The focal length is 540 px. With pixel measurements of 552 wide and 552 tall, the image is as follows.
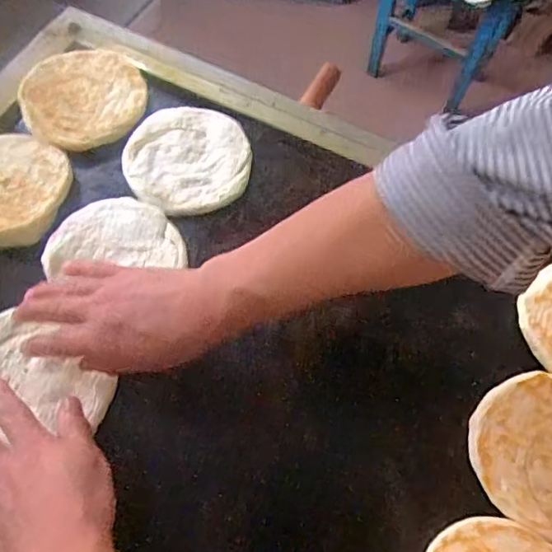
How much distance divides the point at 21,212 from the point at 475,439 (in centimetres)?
45.3

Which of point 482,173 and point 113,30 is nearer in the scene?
point 482,173

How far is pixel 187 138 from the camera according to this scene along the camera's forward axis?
1.884 feet

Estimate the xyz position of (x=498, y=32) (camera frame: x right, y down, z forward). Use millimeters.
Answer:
(709, -777, 1713)

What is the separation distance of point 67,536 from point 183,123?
16.36 inches

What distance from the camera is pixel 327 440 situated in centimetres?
51.8

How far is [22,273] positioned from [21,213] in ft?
0.20

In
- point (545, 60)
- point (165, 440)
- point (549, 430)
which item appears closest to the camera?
point (549, 430)

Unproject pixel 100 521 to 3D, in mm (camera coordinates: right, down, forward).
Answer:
(-108, 151, 330)

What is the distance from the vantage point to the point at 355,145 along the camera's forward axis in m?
0.58

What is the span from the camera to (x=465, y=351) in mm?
515

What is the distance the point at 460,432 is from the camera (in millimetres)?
507

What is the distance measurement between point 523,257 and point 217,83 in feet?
1.38

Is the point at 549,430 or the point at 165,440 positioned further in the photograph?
the point at 165,440

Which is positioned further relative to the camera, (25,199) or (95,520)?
(25,199)

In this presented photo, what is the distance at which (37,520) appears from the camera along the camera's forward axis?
1.079 ft

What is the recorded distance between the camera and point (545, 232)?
0.30 metres

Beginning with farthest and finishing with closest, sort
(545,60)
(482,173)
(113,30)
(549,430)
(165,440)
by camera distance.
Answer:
(545,60), (113,30), (165,440), (549,430), (482,173)

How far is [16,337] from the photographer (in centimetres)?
46.9

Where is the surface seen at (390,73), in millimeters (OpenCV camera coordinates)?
(399, -703, 1865)

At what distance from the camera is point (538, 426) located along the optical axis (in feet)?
1.44

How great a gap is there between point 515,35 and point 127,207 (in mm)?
1657

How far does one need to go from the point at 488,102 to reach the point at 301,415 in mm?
1688
